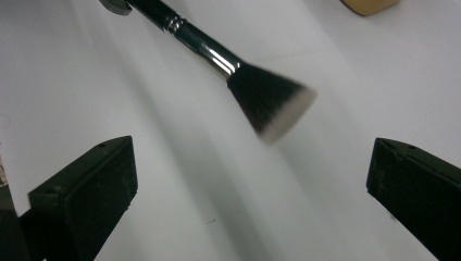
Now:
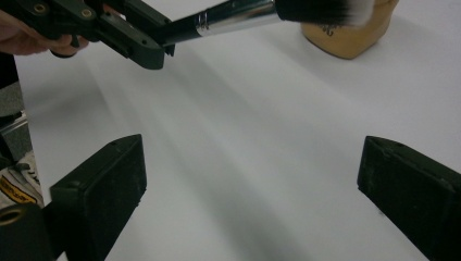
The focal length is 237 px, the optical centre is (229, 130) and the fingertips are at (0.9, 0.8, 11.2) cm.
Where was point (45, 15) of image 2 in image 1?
out of view
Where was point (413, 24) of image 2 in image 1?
out of view
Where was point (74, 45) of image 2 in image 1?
out of view
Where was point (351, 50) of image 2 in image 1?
[368, 7]
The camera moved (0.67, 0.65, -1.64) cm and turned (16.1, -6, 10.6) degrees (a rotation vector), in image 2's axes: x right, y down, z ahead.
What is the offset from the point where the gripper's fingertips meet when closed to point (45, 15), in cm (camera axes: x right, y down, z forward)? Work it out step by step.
Match in image 1: out of view, so can't triangulate
Depth ≈ 13.1 cm
Right of the camera = (x − centre x) × depth / focal length = (45 − 229) × 13.1 / 237 = -10.2 cm
Down from the camera = (y − centre y) × depth / focal length = (15 − 130) × 13.1 / 237 = -6.4 cm
From the fingertips = (right, down, depth) − fingertips = (-10.2, -6.4, 13.1) − (0.9, 0.8, 11.2) = (-11.1, -7.2, 1.9) cm
Between the fingers? no
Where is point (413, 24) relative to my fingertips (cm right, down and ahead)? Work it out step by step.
Match in image 1: out of view, so can't triangulate
Depth ≈ 25.3 cm
Right of the camera ≈ 19.9 cm
Down from the camera ≈ -11.5 cm
From the fingertips = (right, down, depth) − fingertips = (19.9, -11.5, 25.3) − (0.9, 0.8, 11.2) = (19.0, -12.3, 14.1) cm
Between the fingers? no
